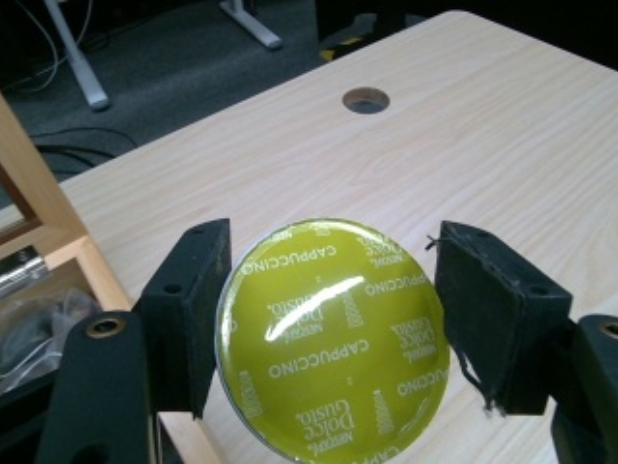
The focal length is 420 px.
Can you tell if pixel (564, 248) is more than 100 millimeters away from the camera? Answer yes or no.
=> Yes.
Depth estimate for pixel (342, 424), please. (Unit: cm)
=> 7.5
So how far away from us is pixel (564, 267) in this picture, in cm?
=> 31.3
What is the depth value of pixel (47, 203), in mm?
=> 230
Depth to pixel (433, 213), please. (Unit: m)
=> 0.349
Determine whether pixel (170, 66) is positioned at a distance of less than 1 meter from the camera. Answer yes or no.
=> No.
